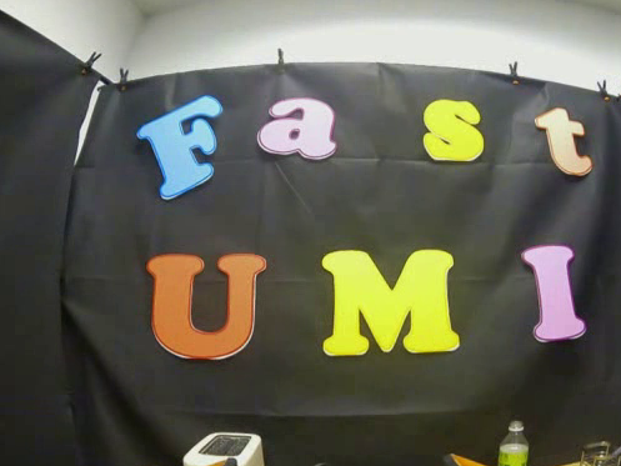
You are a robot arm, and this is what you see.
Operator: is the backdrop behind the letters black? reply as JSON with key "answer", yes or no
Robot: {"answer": "yes"}
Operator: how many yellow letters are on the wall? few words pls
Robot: two yellow letters
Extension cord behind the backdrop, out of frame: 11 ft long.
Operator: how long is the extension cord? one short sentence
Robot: The extension cord is 11 ft long.
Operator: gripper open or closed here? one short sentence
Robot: The gripper looks open, with its orange finger tips apart at the bottom edge.
Operator: How much distance separates the camera from the green bottle at pixel (511, 450) in cm?
Robot: 54.1cm
Operator: Distance of the spot at pixel (599, 465) from camera < 90cm? (yes/no)
Robot: yes
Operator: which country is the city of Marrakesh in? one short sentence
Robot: Marrakesh is in Morocco.
Operator: depth of the spot at (54, 76)
I need it in cm.
Robot: 95.1cm
